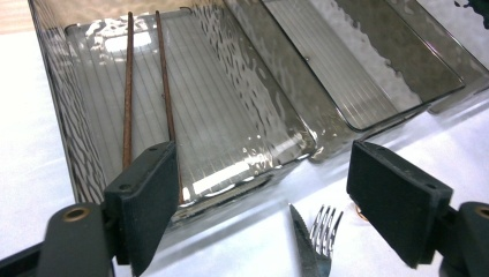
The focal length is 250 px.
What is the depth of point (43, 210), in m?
0.20
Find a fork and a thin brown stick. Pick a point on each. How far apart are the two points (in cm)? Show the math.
Fork: at (321, 234), depth: about 22.7 cm
Thin brown stick: at (128, 92), depth: about 25.0 cm
Offset across the image: about 22.9 cm
Depth offset = 25.0 - 22.7 = 2.3 cm
Straight-line distance = sqrt(offset across the image^2 + depth offset^2) = sqrt(22.9^2 + 2.3^2) = 23.0 cm
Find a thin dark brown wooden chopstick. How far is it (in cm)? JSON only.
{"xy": [165, 95], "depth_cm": 25.7}
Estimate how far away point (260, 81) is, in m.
0.22
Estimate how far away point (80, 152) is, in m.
0.17
